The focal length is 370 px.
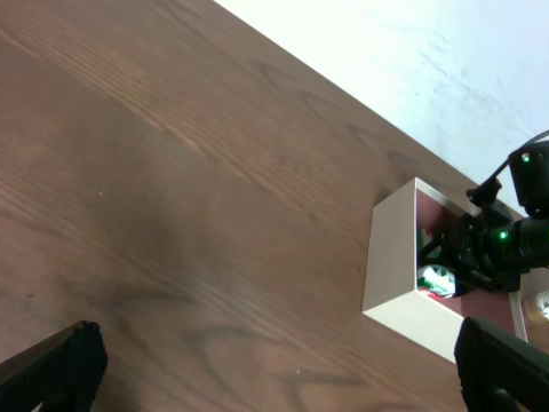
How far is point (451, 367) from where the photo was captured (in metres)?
0.51

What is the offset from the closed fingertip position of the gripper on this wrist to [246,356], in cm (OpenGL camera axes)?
(-2.7, -11.9, -28.0)

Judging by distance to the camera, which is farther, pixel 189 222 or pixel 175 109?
pixel 175 109

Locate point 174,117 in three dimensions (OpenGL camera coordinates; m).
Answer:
(-0.131, 0.116, -0.485)

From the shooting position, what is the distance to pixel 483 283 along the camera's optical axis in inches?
18.06

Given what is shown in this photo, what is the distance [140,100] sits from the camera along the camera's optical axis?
47.1 cm

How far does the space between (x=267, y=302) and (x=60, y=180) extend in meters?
0.25

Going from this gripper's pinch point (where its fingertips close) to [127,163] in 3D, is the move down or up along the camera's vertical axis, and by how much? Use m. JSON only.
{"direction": "up", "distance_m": 0.082}

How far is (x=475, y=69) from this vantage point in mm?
651

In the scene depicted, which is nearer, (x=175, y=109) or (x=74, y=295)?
(x=74, y=295)

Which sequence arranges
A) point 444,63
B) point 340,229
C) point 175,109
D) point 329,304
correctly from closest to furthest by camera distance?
point 329,304 < point 175,109 < point 340,229 < point 444,63

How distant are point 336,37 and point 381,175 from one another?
0.857 feet

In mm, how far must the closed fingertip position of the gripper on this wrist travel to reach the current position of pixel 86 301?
290

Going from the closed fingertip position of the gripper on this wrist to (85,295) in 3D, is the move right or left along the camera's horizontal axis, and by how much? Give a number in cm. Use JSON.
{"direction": "left", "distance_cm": 16.8}

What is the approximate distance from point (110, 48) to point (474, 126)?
2.148 feet

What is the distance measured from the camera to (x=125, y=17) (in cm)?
53.4

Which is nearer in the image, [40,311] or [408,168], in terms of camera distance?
[40,311]

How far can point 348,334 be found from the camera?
0.45 m

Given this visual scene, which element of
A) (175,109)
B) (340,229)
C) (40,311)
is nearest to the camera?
(40,311)

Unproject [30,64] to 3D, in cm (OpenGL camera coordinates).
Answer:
(-27.9, 16.1, -41.8)

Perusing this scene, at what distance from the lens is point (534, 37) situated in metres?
0.60

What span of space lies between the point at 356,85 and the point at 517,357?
2.328ft

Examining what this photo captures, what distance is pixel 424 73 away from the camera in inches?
26.63

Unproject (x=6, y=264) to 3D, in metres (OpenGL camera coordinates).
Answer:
(-0.228, -0.050, -0.310)

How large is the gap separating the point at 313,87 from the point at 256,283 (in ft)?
1.36

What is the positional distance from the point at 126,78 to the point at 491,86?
2.007 feet

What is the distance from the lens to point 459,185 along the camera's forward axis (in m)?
0.78
